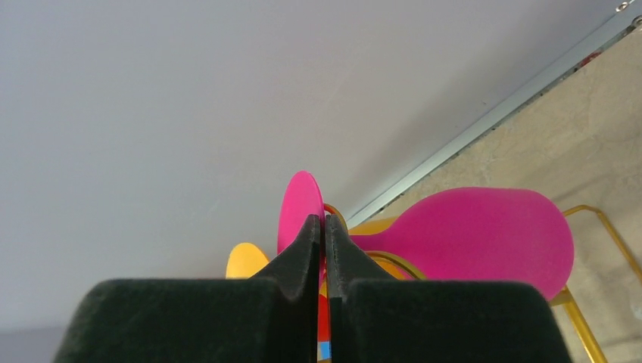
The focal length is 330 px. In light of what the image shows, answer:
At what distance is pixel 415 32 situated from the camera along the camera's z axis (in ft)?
1.04

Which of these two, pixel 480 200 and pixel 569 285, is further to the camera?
pixel 569 285

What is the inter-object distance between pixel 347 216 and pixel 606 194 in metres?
0.40

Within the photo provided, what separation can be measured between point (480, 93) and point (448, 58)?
3.91 inches

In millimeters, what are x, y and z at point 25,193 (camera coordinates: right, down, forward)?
(-328, 8, 353)

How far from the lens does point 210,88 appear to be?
308mm

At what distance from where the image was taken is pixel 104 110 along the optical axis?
29.7 cm

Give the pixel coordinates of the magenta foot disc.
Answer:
(297,204)

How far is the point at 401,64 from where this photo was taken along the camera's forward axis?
34.9 centimetres

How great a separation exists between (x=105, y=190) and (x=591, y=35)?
606 mm

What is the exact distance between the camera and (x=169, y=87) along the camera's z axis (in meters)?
0.30

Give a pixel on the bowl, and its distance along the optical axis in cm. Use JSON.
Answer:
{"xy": [473, 234], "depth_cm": 17.7}

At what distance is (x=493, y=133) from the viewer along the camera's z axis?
0.46 metres

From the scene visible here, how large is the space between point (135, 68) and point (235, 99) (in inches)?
3.48

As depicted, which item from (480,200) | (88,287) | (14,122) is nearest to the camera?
(480,200)

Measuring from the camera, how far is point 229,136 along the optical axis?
0.37 metres

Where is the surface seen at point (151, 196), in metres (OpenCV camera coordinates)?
(-0.223, 0.012, 0.415)

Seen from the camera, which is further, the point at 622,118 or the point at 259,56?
the point at 622,118

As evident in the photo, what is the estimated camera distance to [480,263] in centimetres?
17.2
